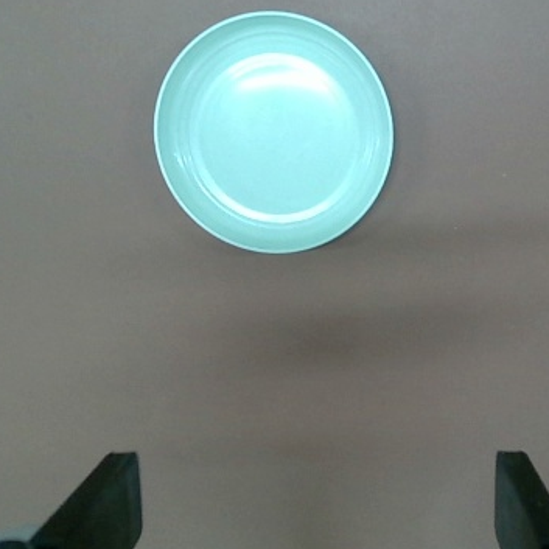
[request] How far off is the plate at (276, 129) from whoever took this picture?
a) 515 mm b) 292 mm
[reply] a
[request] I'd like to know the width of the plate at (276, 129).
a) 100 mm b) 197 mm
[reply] b
